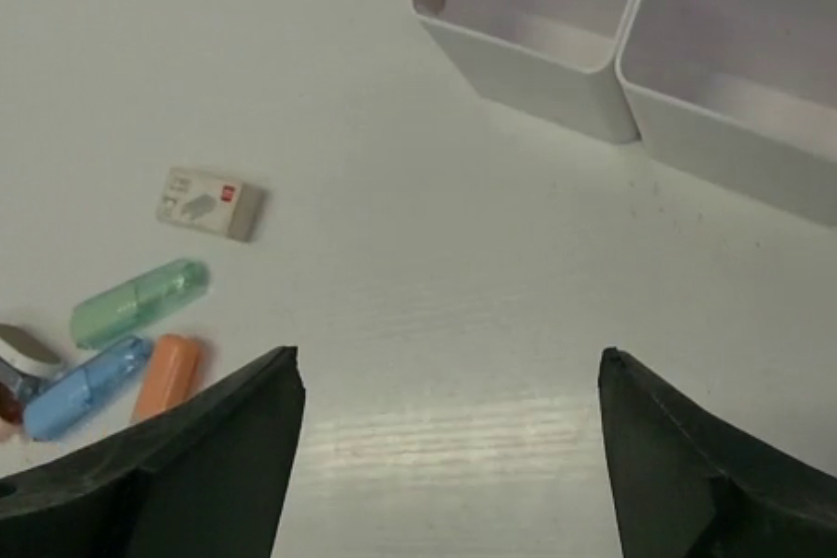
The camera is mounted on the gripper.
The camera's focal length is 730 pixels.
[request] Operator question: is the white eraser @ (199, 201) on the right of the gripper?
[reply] no
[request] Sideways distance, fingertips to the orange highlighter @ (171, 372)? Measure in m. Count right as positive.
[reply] -0.148
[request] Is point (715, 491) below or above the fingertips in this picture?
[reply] below
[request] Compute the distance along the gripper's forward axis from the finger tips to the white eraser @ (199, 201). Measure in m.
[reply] 0.193
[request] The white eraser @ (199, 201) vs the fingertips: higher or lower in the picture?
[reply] higher
